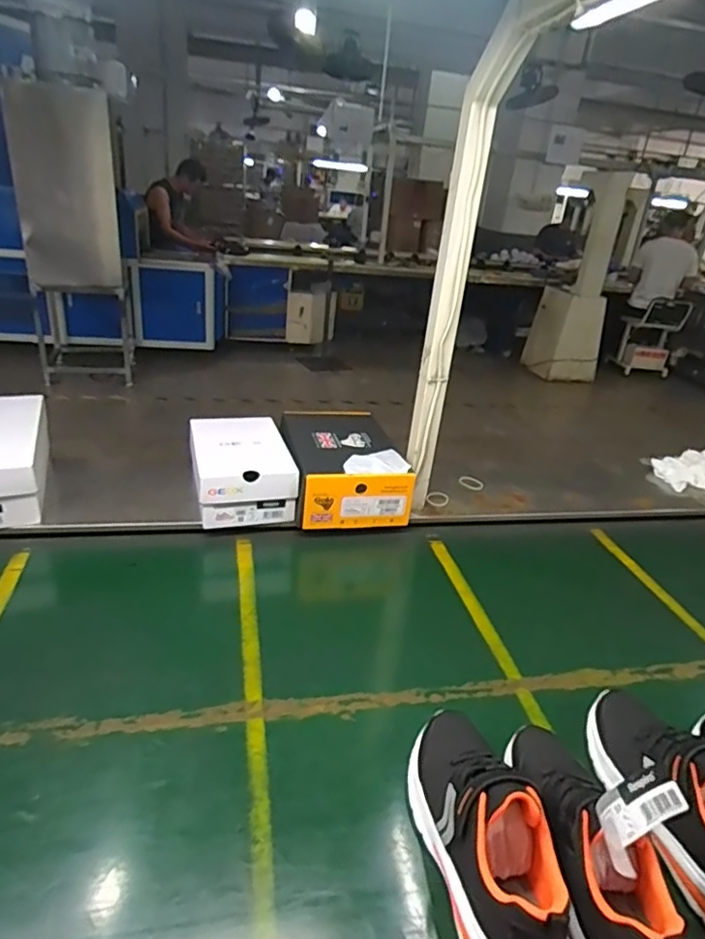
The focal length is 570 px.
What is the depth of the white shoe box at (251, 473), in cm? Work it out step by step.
Edge pixels: (244, 417), (244, 527)
True span ≈ 21.0 cm
Span in pixels = 527 − 417 = 110 px
Depth = focal length × true span ÷ span in pixels = 570 × 21.0 ÷ 110 = 108.8 cm
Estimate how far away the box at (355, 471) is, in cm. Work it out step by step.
Edge pixels: (283, 414), (407, 524)
True span ≈ 33.1 cm
Span in pixels = √((407 − 283)² + (524 − 414)²) = 166 px
Depth = focal length × true span ÷ span in pixels = 570 × 33.1 ÷ 166 = 113.7 cm
